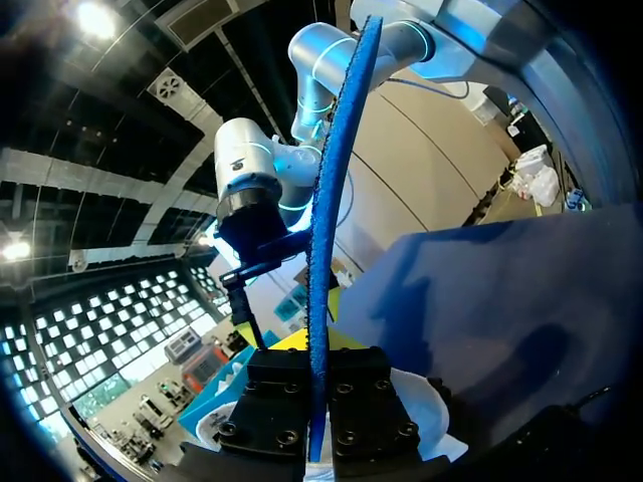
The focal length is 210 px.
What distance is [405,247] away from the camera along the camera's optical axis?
30.50 inches

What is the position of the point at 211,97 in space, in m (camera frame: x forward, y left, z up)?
(4.744, 3.344, 4.572)

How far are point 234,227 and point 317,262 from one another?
15.8 centimetres

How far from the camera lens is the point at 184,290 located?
23.887 ft

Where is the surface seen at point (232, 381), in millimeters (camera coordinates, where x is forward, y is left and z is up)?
(362, 188, -291)

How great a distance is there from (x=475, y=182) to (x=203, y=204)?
28.059 ft

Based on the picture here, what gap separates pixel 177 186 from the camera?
18.939ft

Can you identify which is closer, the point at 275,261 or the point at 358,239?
the point at 275,261

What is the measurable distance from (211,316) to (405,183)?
8.253 m

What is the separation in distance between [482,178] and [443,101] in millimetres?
1062

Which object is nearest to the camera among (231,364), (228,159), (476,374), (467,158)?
(476,374)

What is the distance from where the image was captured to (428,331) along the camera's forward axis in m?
0.291

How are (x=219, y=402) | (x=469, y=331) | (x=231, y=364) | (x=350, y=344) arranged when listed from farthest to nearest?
(x=231, y=364) → (x=219, y=402) → (x=469, y=331) → (x=350, y=344)

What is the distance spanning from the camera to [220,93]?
4.809 metres

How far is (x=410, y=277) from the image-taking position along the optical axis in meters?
0.528

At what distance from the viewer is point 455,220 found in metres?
2.041

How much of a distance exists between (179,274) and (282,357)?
956.7 cm

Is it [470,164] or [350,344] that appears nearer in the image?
[350,344]

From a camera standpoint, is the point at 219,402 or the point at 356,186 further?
the point at 356,186

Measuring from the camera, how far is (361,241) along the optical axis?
2164mm

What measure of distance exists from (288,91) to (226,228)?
22.626ft

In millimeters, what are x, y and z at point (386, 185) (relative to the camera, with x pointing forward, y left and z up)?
(2078, -693, 631)

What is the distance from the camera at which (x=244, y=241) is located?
0.224 m
